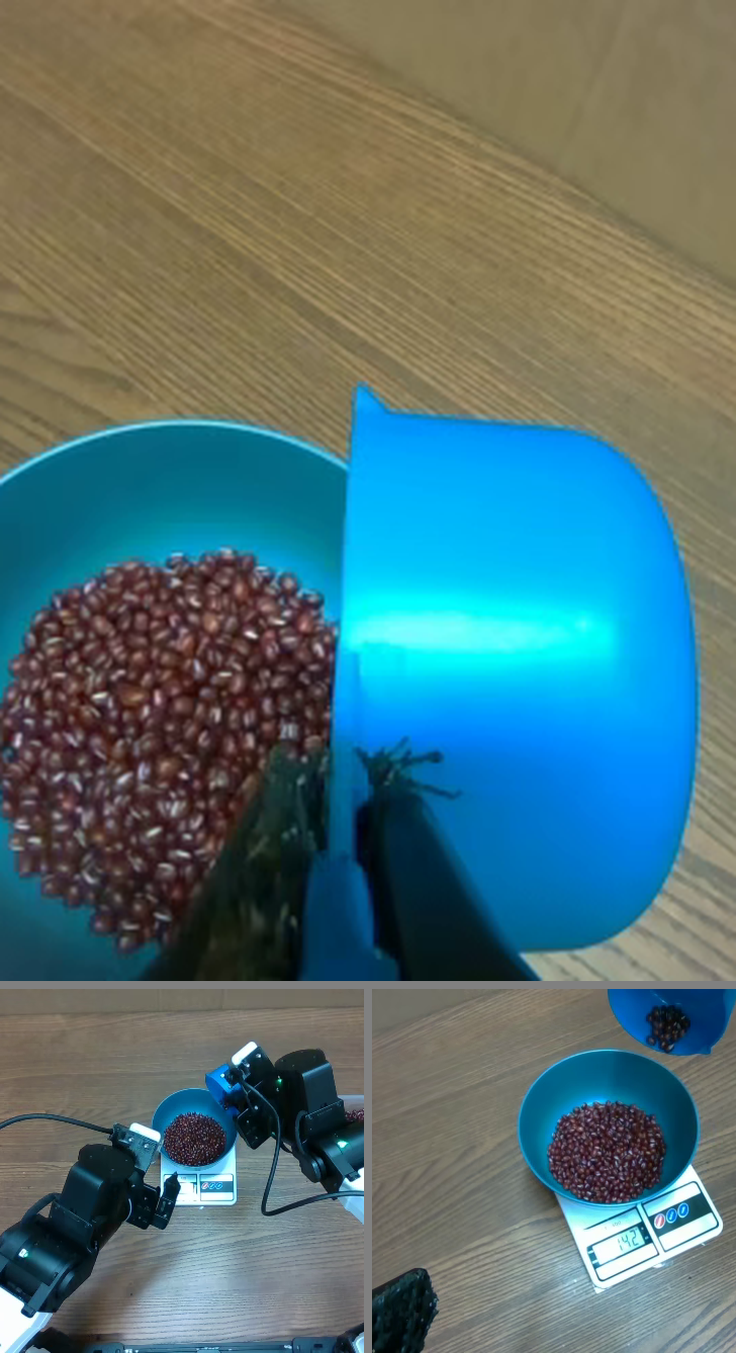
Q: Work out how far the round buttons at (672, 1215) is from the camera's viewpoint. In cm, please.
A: about 35 cm
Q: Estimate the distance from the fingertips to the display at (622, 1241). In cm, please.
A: about 25 cm
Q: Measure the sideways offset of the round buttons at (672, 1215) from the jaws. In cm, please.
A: 8 cm right
